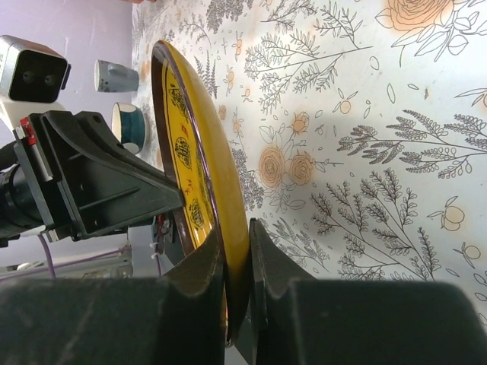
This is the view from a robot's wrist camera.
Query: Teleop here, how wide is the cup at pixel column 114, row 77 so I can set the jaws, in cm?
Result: Approx. 5.9 cm.
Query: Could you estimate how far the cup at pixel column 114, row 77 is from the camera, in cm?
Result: Approx. 66.2 cm.
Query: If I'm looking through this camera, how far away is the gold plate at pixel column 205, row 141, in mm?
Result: Approx. 99 mm.
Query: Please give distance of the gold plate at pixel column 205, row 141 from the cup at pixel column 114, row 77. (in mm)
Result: Approx. 666 mm.
